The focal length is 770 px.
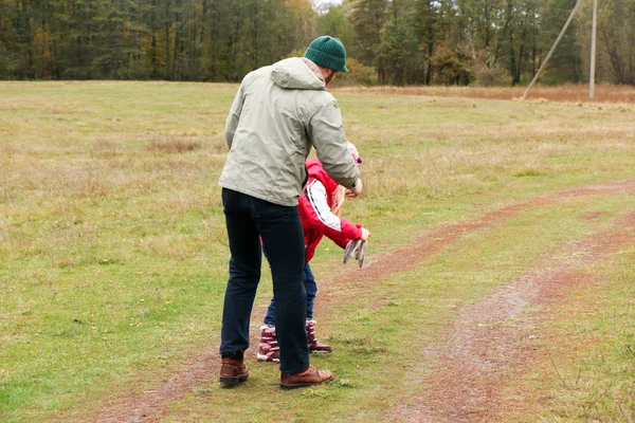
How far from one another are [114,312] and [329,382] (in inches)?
111

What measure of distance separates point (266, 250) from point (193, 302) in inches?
111

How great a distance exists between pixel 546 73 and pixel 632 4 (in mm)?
21507

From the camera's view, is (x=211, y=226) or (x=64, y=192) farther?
(x=64, y=192)

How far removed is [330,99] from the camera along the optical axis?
443cm

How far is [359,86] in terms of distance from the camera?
68.6 m

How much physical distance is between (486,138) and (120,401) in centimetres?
2195

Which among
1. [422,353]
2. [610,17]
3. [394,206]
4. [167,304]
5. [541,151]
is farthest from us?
[610,17]

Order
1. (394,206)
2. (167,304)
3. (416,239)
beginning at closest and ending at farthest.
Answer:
1. (167,304)
2. (416,239)
3. (394,206)

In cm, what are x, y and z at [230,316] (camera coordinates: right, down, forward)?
(-54, 65, 480)

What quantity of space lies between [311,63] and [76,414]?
2.44m

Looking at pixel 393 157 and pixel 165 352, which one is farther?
pixel 393 157

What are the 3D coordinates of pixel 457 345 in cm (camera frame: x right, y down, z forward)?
(98, 94, 541)

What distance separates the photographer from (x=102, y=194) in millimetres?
14250

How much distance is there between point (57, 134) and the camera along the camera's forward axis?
91.0 feet

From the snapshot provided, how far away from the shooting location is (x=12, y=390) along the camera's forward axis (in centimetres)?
484

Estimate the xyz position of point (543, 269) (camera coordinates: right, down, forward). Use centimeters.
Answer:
(231, 59, 790)

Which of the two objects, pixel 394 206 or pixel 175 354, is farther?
pixel 394 206

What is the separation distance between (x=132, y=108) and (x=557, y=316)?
37623mm

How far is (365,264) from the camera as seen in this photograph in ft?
28.8

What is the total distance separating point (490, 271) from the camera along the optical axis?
7.91 m

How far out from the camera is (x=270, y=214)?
4414 millimetres

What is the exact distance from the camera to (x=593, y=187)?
48.1ft
